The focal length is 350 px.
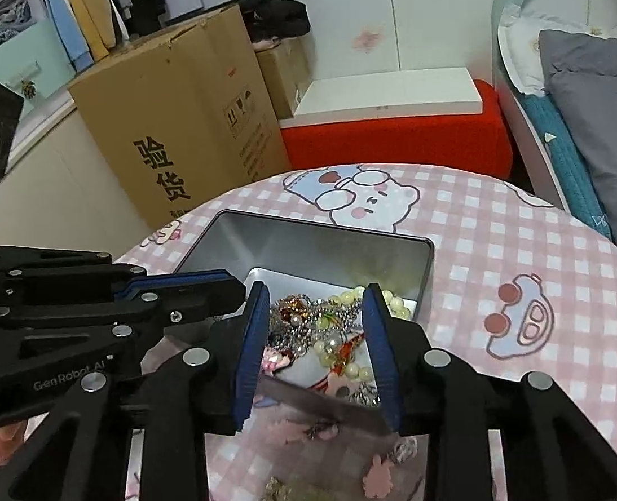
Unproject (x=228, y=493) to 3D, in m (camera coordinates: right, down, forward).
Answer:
(-0.047, 0.147, 0.167)

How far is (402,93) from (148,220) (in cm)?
95.3

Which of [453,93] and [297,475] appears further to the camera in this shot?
[453,93]

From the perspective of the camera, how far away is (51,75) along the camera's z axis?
0.739 meters

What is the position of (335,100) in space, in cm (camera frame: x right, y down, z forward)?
(9.4, -51.5, 112.0)

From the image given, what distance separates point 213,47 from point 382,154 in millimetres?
633

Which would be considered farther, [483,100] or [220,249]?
[483,100]

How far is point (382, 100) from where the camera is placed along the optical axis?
1037mm

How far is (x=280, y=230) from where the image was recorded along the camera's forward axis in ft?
0.721

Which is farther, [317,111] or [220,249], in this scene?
[317,111]

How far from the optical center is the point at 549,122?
70.9cm

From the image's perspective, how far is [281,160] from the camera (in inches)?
42.74

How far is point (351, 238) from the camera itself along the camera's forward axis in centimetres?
19.7

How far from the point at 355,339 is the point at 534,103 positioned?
0.956m

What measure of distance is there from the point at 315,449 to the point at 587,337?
7.17 inches

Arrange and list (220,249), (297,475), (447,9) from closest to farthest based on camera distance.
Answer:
1. (297,475)
2. (220,249)
3. (447,9)

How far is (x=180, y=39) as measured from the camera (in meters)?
0.594

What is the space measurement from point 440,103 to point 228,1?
83.4 cm

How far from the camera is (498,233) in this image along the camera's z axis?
23.8cm

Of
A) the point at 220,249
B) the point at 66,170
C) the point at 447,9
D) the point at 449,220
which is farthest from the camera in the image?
the point at 447,9

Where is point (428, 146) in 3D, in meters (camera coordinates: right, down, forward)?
(0.384, -0.325, 1.027)

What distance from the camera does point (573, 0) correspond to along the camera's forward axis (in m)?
0.723

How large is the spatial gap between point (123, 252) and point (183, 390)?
43.96 inches
